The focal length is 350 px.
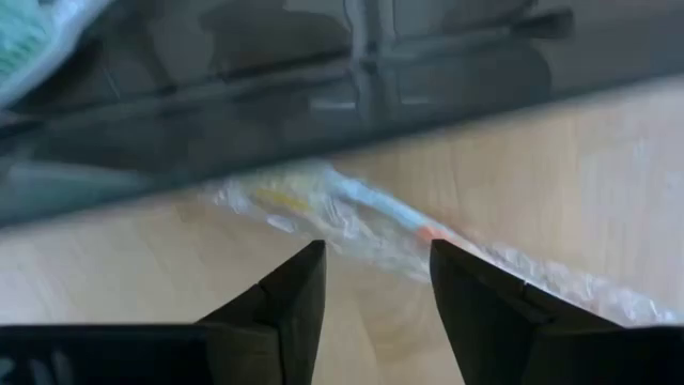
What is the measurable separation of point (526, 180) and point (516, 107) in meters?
0.028

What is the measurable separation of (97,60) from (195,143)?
0.107 feet

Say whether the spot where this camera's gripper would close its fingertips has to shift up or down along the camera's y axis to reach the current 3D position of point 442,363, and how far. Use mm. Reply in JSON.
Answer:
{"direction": "down", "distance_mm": 58}

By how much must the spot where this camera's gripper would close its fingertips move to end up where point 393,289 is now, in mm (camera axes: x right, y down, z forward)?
(9, 19, 27)

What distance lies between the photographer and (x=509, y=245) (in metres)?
0.137

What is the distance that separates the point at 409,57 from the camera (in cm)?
10.8

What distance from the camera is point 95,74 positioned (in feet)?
0.310

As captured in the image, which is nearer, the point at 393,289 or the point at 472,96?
the point at 472,96

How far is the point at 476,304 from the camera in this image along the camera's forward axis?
7.5 centimetres

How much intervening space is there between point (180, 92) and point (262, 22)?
3.1 centimetres

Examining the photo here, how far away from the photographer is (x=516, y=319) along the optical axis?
61 millimetres

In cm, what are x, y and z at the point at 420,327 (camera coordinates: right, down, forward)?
(3.2, 5.7, 14.6)

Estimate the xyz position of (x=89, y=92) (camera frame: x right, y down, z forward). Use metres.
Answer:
(-0.072, -0.029, 0.096)

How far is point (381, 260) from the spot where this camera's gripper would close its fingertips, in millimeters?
22

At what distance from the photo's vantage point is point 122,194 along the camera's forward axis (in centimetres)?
10.8

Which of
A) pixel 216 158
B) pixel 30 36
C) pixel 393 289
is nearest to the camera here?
pixel 30 36

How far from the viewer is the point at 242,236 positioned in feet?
0.392

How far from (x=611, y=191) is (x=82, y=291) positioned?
0.202 m

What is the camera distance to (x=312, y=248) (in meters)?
0.096

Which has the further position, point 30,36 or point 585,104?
point 585,104

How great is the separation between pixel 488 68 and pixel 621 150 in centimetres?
6.6

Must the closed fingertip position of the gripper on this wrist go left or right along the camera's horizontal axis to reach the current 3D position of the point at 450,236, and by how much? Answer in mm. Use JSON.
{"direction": "right", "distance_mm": 30}

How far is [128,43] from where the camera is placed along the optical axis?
0.093 meters

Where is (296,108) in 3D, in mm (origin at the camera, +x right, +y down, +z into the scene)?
(-15, -27, 108)

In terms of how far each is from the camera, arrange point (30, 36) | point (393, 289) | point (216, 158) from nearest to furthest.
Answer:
point (30, 36)
point (216, 158)
point (393, 289)
